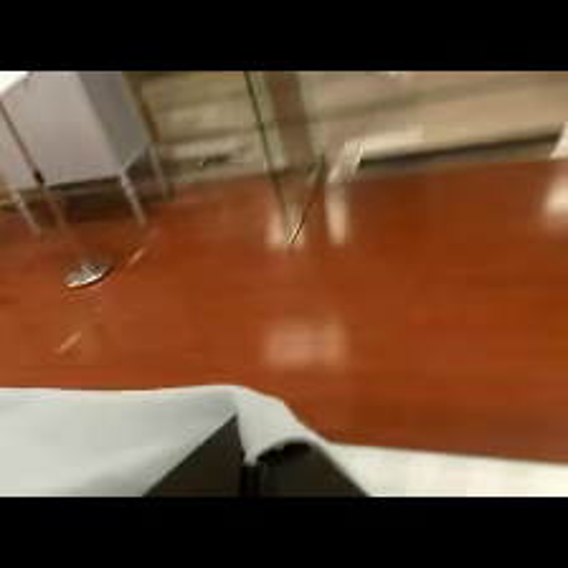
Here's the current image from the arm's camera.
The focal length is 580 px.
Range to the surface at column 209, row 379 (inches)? around 79.2 in
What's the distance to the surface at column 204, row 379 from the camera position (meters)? around 2.018 m
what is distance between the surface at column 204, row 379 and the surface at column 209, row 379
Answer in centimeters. around 1.9 cm
